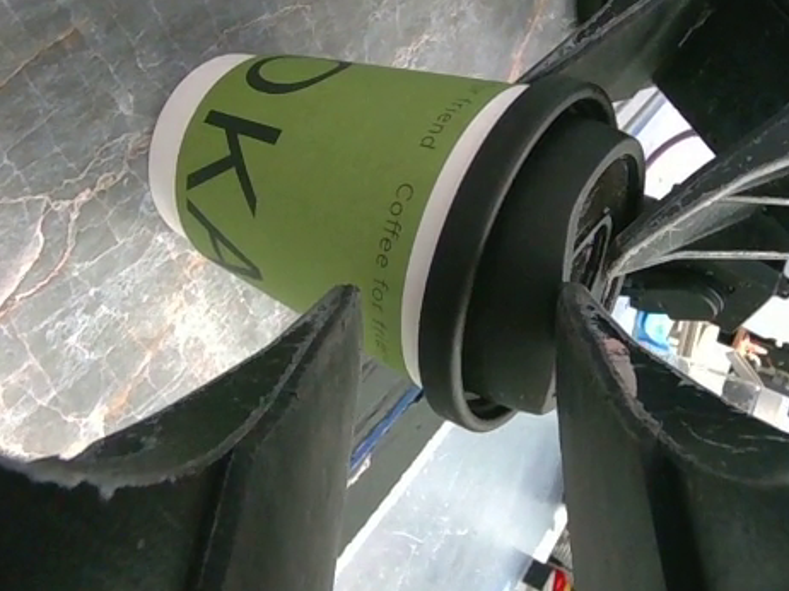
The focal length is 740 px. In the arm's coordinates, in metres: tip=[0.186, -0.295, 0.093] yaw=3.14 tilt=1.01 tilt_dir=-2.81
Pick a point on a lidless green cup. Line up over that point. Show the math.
Lidless green cup: at (313, 152)
Going straight down, the gripper lands at: (426, 289)
Gap right in the picture: about 0.013 m (measured parallel to the ground, though from here the point appears left of the landing spot)
Gap up in the picture: about 0.013 m
Picture right, in the arm's axes = (cos(yaw), sin(yaw)) = (cos(3.14), sin(3.14)) = (-1.000, 0.002)
Picture up, in the arm's axes = (-sin(yaw), cos(yaw)) = (-0.002, -1.000)
Move = gap right * picture right + gap up * picture up = 0.013 * (-1.000, 0.002) + 0.013 * (-0.002, -1.000) = (-0.013, -0.013) m
Goal = tip + move = (0.186, -0.295) + (-0.013, -0.013) = (0.173, -0.308) m
Length of the move = sqrt((-0.013)^2 + (-0.013)^2) = 0.018 m
Already lined up (within 0.02 m)? 0.018 < 0.02, so yes
